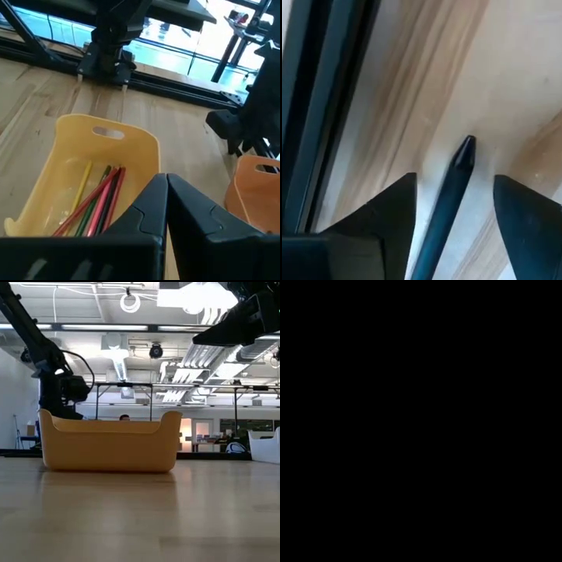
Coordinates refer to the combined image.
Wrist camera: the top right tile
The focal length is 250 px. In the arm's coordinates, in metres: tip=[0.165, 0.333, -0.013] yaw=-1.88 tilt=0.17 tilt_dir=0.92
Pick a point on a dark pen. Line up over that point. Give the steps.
Dark pen: pixel (451, 186)
Spot straight below the gripper: (460, 186)
Error right in the image ≈ -0.004 m
Error up in the image ≈ 0.000 m
Image right, in the arm's axes = (cos(yaw), sin(yaw)) = (cos(-1.88), sin(-1.88)) = (-0.304, -0.953)
Image up, in the arm's axes = (-sin(yaw), cos(yaw)) = (0.953, -0.304)
Move = error right · image right + error up · image up = -0.004 · (-0.304, -0.953) + 0.000 · (0.953, -0.304) = (0.001, 0.004) m
Target = tip + move = (0.165, 0.333) + (0.001, 0.004) = (0.166, 0.337) m
Length of the move = √(0.001² + 0.004²) = 0.004 m
Lined up to begin with (within 0.02 m)? 0.004 < 0.02, so yes
